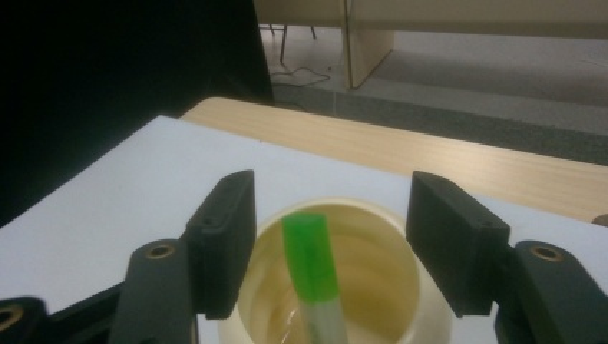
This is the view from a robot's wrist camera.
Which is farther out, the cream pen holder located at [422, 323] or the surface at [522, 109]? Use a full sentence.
Looking at the cream pen holder located at [422, 323] and the surface at [522, 109], the one further back is the surface at [522, 109].
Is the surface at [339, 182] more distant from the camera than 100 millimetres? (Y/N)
Y
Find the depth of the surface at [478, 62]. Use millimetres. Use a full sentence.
Relative to the camera, the surface at [478, 62] sits at a depth of 1777 millimetres.
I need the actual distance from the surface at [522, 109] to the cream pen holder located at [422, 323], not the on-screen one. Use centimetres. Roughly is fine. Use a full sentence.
A string stretched from the surface at [522, 109] to the cream pen holder located at [422, 323] would measure 164 centimetres.
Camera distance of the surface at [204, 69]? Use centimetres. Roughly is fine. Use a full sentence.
The surface at [204, 69] lies at roughly 105 centimetres from the camera.
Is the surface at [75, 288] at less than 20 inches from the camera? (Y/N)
Y
